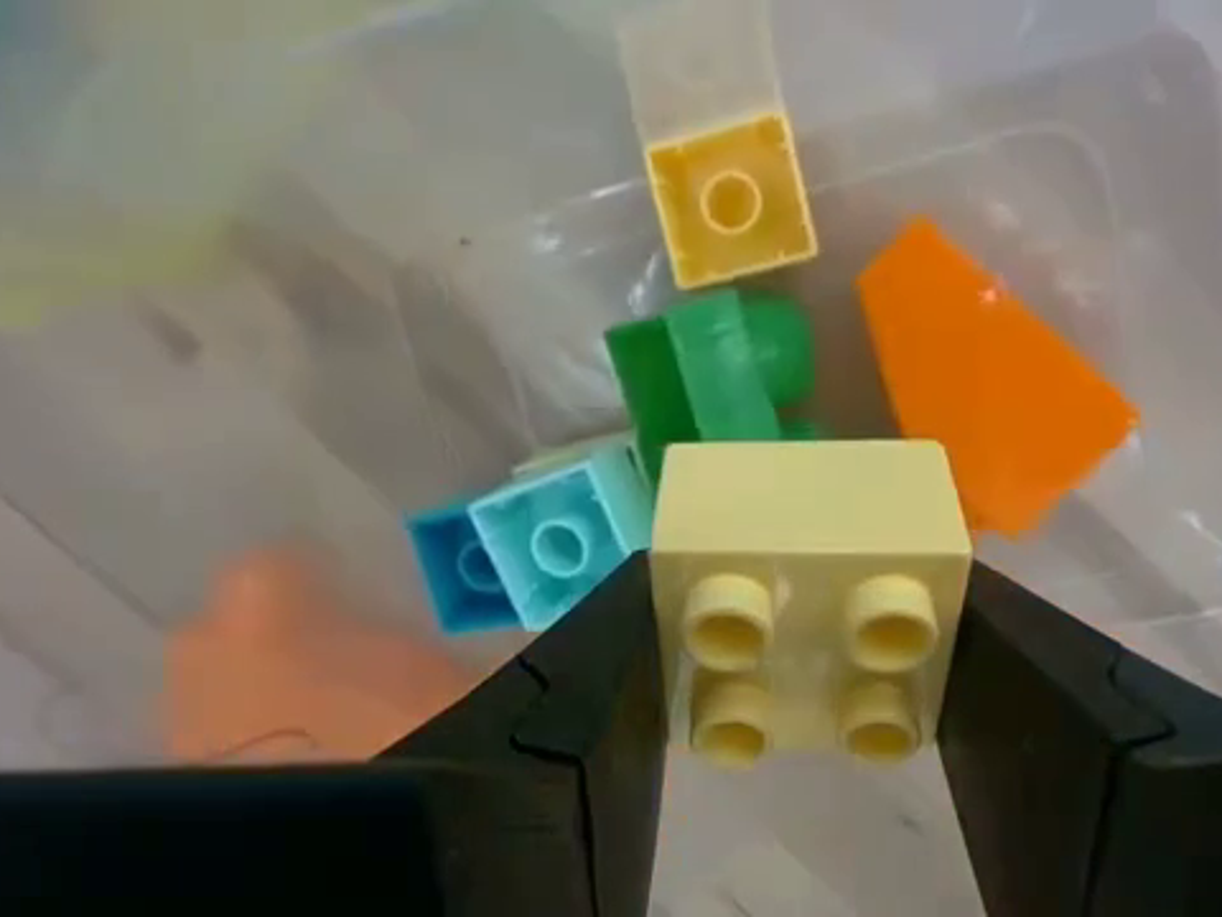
> Drawing a vertical line through the light blue block at pixel 566,520, how many of the orange block at pixel 996,390 and the light blue block at pixel 566,520 lie strictly to its left in the picture: one or none?
None.
> If you numbered the smaller blue block at pixel 459,571 and the orange block at pixel 996,390 from left to right, which would get number 1: the orange block at pixel 996,390 or the smaller blue block at pixel 459,571?
The smaller blue block.
> Would it be correct to say the smaller blue block at pixel 459,571 sits farther from the lens than the pale yellow block at pixel 810,559?
Yes.
> If the green block at pixel 714,360 were picked up and set down right beside the pale yellow block at pixel 810,559, would it have moved mostly away from the camera or toward the camera?
Toward the camera.
> Reading across the image the way English is read, which one comes earlier, the green block at pixel 714,360 or the smaller blue block at pixel 459,571?
The smaller blue block.
> Cropping away the upper part of the picture bit by bit, which of the pale yellow block at pixel 810,559 or the green block at pixel 714,360 is the last to remain?
The pale yellow block.
